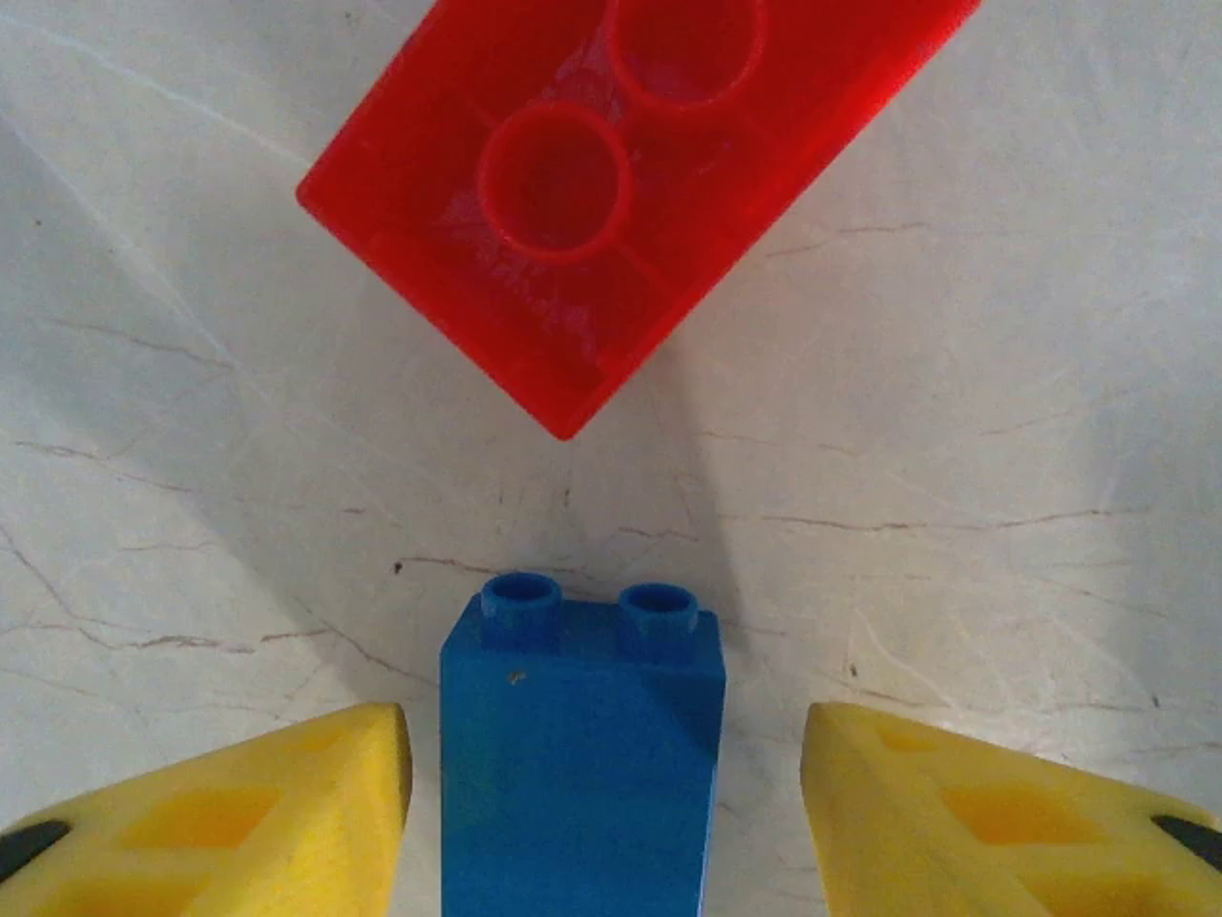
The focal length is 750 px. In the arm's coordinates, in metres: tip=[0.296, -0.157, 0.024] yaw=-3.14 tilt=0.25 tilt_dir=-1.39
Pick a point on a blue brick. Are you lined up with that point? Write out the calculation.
Blue brick: pixel (583, 765)
Where the gripper would land: (606, 744)
Offset right in the picture ~ -0.002 m
Offset up in the picture ~ 0.003 m
Picture right, in the arm's axes = (cos(yaw), sin(yaw)) = (cos(-3.14), sin(-3.14)) = (-1.000, -0.002)
Picture up, in the arm's axes = (-sin(yaw), cos(yaw)) = (0.002, -1.000)
Move = offset right * picture right + offset up * picture up = -0.002 * (-1.000, -0.002) + 0.003 * (0.002, -1.000) = (0.002, -0.003) m
New position = tip + move = (0.296, -0.157) + (0.002, -0.003) = (0.298, -0.160) m
Length of the move = sqrt(0.002**2 + (-0.003)**2) = 0.004 m
Lined up (within 0.02 m)? 0.004 < 0.02, so yes
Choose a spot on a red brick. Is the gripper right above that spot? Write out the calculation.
Red brick: pixel (611, 191)
Where the gripper would land: (606, 744)
Offset right in the picture ~ 0.001 m
Offset up in the picture ~ 0.063 m
Picture right, in the arm's axes = (cos(yaw), sin(yaw)) = (cos(-3.14), sin(-3.14)) = (-1.000, -0.002)
Picture up, in the arm's axes = (-sin(yaw), cos(yaw)) = (0.002, -1.000)
Move = offset right * picture right + offset up * picture up = 0.001 * (-1.000, -0.002) + 0.063 * (0.002, -1.000) = (-0.001, -0.063) m
New position = tip + move = (0.296, -0.157) + (-0.001, -0.063) = (0.295, -0.220) m
Length of the move = sqrt((-0.001)**2 + (-0.063)**2) = 0.063 m
Lined up (within 0.02 m)? 0.063 >= 0.02, so no
